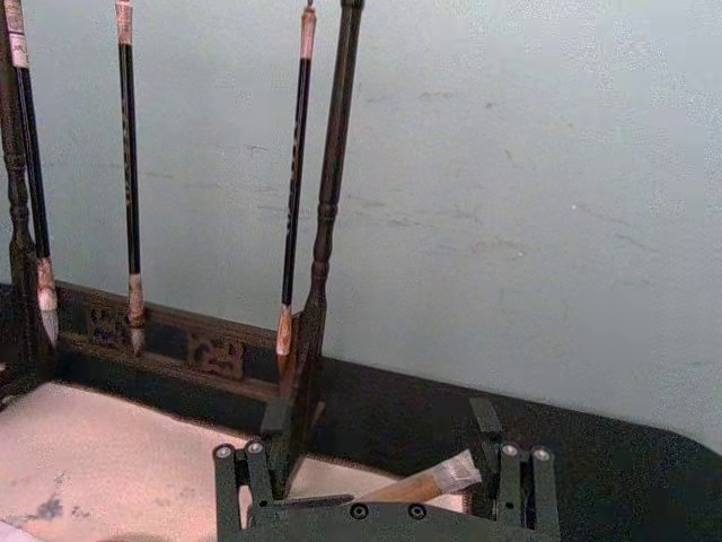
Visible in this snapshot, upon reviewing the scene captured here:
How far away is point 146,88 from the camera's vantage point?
18.17 inches

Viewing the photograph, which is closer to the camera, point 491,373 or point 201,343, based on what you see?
point 201,343

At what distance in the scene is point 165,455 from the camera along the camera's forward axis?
341mm

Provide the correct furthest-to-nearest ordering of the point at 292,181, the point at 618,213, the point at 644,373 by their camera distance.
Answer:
the point at 644,373 → the point at 618,213 → the point at 292,181

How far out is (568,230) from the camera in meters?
0.413

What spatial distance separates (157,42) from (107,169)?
0.154 m

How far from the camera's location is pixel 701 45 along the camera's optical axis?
34.7 cm

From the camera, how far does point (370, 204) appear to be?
1.468 feet

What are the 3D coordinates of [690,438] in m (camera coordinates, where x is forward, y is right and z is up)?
(0.427, 0.322, -0.162)

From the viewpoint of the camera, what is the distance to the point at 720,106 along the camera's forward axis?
0.357 meters

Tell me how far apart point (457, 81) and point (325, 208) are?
0.658 feet

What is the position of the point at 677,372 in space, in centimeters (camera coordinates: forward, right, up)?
(43.0, 31.2, -9.8)

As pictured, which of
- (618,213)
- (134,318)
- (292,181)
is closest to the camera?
(292,181)

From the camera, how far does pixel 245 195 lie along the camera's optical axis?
47.5cm

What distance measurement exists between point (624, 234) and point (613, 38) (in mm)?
166

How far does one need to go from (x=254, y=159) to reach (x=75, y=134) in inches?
8.64

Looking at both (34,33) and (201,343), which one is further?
(34,33)

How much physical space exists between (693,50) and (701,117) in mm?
53

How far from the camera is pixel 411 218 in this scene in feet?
1.451

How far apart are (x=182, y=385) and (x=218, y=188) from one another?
0.208m

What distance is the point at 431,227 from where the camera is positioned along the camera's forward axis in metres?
0.441

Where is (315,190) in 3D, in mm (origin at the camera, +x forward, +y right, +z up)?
(455, -44, 83)

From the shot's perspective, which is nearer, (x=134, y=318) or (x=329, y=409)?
(x=134, y=318)
